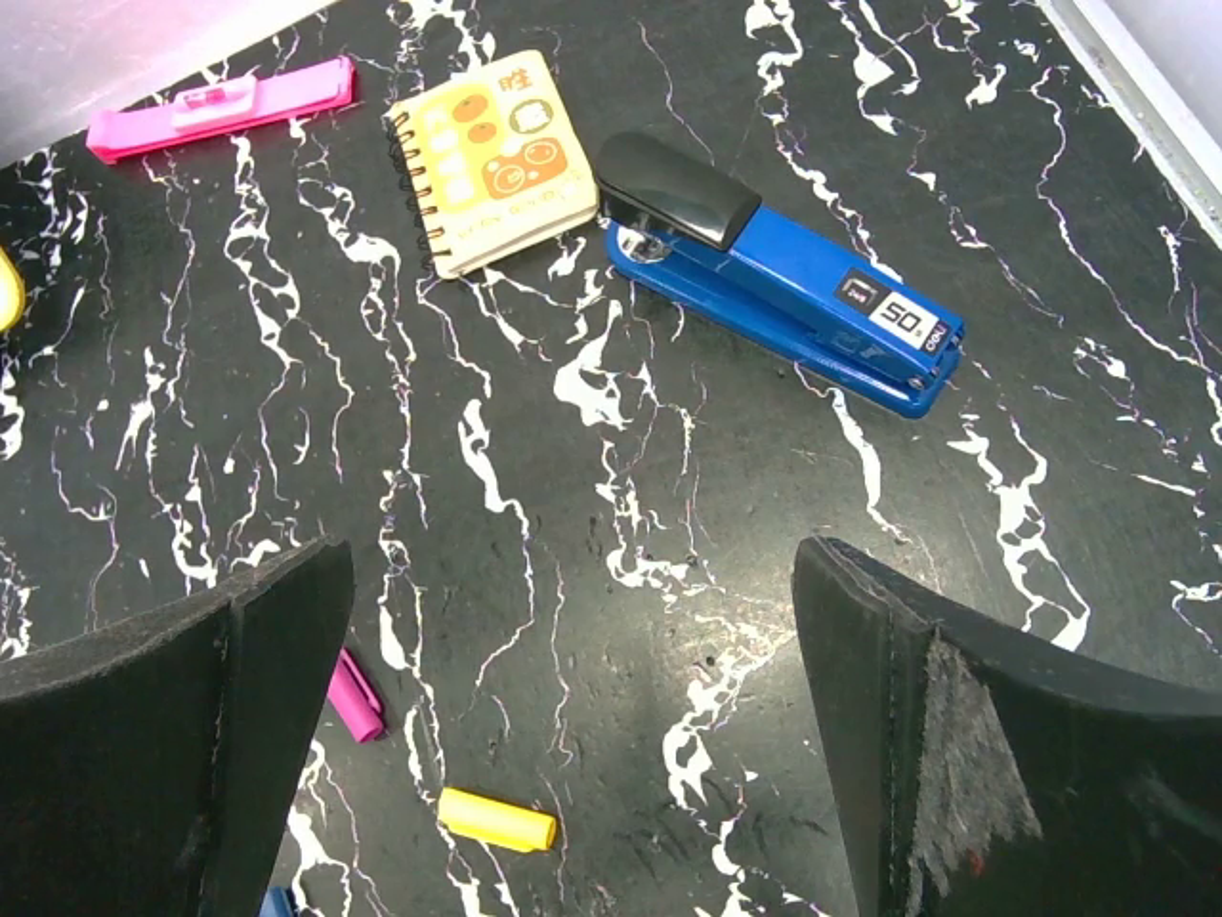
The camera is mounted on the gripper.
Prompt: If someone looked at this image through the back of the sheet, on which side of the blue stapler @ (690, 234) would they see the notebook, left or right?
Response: right

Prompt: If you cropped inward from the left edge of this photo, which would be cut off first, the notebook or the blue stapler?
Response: the notebook

